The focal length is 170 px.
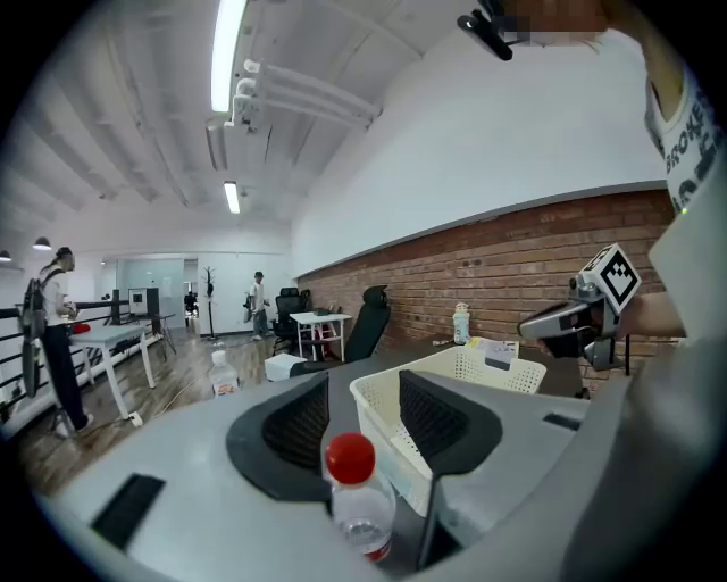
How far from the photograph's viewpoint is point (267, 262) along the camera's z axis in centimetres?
424.9

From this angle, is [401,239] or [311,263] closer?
[401,239]

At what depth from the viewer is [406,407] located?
0.285ft

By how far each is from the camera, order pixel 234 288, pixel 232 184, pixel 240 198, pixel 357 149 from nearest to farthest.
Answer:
pixel 357 149
pixel 232 184
pixel 240 198
pixel 234 288

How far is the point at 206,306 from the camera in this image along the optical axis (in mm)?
3284

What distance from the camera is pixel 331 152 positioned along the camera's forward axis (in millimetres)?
2187

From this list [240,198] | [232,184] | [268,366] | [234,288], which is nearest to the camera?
[268,366]

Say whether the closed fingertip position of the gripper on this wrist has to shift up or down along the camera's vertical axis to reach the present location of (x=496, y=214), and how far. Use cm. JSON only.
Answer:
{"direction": "up", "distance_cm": 43.5}

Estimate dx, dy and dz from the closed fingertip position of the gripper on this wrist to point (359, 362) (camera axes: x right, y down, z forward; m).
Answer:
(-0.033, 0.281, 0.640)

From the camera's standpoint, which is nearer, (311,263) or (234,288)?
(311,263)

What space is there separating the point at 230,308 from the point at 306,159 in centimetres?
376.6

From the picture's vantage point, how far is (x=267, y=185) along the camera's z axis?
2.873m

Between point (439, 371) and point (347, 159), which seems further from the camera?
point (347, 159)

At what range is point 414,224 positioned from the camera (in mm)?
1082

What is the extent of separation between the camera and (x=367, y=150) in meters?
1.474

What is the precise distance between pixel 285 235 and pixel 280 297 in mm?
2428

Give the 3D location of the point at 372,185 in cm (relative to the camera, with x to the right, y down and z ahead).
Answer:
(6.4, -94.5, 143.7)

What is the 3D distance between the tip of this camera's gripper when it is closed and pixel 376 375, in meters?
0.268

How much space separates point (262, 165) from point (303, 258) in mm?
1851

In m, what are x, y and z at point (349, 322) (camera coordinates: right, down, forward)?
(-0.198, 0.419, 2.132)

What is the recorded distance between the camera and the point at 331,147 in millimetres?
2069

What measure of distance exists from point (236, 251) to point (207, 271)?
88.8cm

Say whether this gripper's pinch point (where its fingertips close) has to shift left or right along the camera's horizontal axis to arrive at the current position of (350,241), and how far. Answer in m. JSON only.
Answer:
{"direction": "left", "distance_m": 0.163}

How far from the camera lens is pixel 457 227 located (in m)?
0.963

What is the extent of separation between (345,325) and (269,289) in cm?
310.4

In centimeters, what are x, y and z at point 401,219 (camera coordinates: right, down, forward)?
(26.2, -49.6, 117.1)

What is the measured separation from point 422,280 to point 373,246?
0.521 meters
